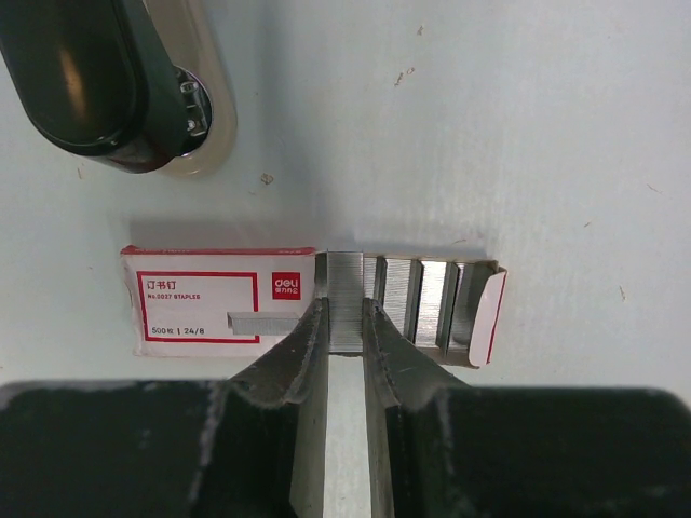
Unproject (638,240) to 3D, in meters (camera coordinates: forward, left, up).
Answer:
(0.152, -0.105, 0.008)

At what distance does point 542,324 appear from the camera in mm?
160

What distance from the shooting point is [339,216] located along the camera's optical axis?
0.148m

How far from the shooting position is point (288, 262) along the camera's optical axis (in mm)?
143

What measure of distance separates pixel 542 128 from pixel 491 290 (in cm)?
5.7

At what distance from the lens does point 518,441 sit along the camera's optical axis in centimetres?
3.1

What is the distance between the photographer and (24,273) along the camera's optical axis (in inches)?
6.01

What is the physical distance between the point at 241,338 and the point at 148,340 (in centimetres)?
3.3

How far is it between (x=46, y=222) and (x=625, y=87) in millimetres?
204

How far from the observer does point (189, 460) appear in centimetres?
3.0

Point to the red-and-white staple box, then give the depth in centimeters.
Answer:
[216,303], 14.5 centimeters

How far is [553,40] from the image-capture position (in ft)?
0.441

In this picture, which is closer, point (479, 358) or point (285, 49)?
point (285, 49)

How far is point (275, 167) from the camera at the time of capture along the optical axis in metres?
0.143

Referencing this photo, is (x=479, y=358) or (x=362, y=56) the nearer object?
(x=362, y=56)

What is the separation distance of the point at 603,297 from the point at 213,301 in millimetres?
143

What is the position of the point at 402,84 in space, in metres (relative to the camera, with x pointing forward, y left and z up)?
(0.137, -0.017, 0.058)
